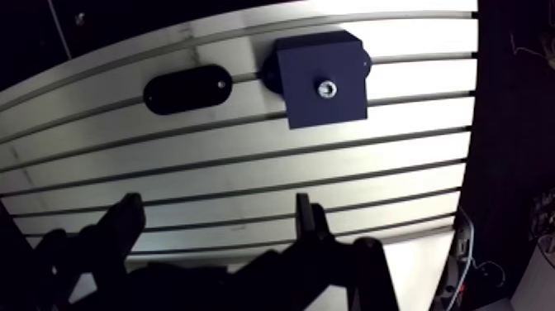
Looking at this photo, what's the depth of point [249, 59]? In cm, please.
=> About 32.3 centimeters
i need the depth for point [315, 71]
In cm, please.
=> About 26.1 centimeters
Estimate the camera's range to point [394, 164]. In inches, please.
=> About 15.4 inches
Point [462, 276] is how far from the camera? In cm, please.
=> About 47.7 centimeters
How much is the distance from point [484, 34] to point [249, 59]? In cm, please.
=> About 139.9 centimeters
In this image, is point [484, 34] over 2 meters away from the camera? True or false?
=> False
